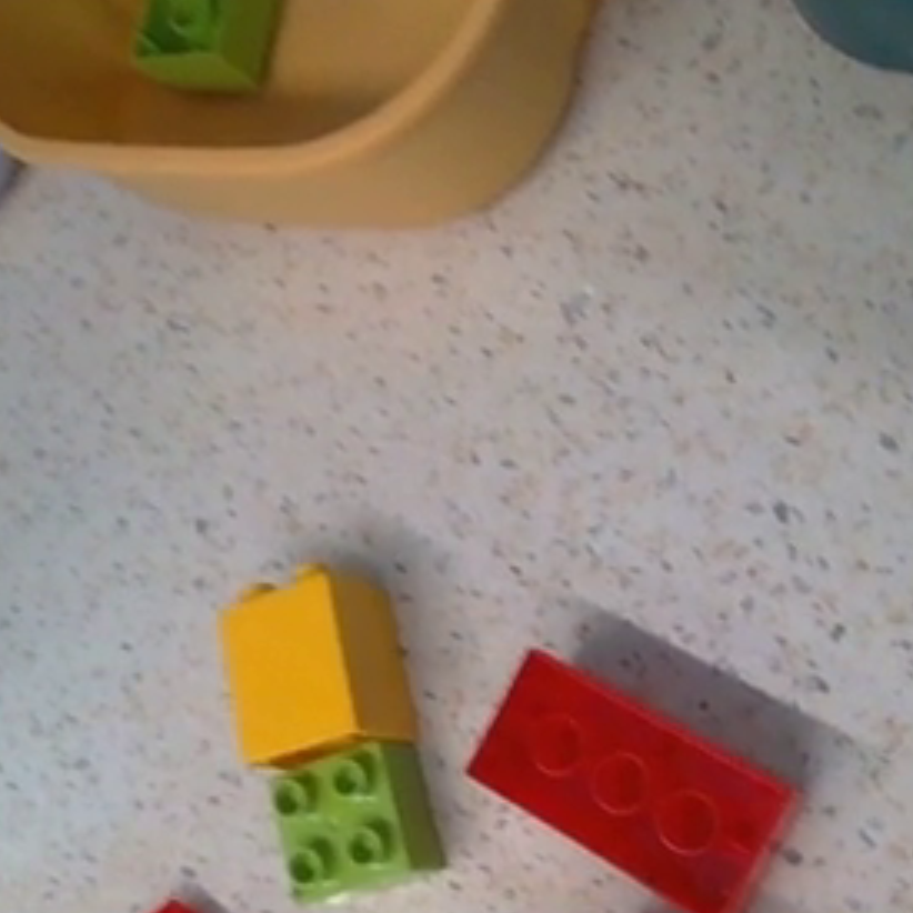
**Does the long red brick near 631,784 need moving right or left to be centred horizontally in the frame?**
left

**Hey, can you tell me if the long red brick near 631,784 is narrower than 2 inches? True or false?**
True.

